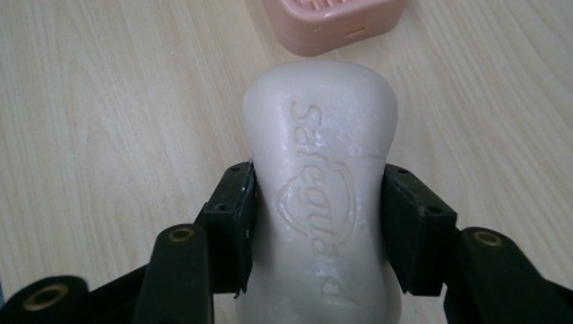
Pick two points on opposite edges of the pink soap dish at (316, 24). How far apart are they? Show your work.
Physical span ≈ 7.7 cm
Edges: (273, 28), (392, 28)
Span in the image = 392 − 273 = 119 px
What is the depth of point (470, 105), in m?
0.19
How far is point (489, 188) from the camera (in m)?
0.18
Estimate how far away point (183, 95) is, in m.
0.18
